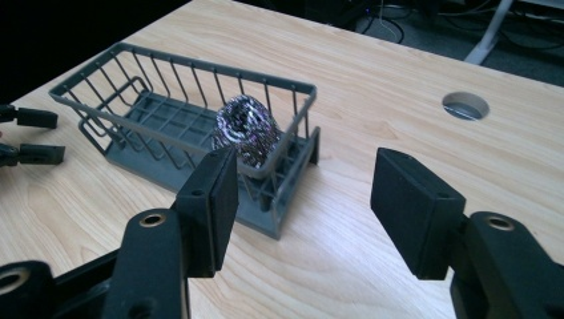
<question>Tell me how far it is between the point at column 366, row 73 and the point at column 498, row 25. Answer in inches.</question>
<answer>approx. 51.1 inches</answer>
<question>What depth does the camera see the point at column 57, row 140 at? Answer in inches.</question>
<answer>approx. 14.8 inches</answer>
<question>Which is the closer of the two, the point at column 506, row 157 or the point at column 366, row 73?</question>
<answer>the point at column 506, row 157</answer>
